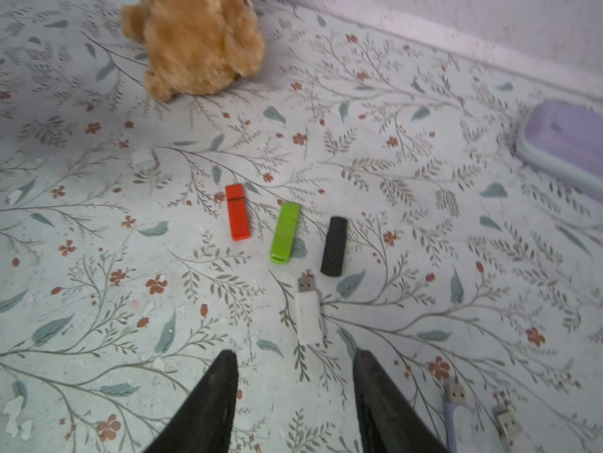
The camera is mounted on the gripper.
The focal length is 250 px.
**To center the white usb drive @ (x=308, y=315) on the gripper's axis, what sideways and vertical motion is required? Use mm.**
Right: 9 mm and down: 70 mm

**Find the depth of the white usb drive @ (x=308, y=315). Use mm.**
Approx. 209 mm

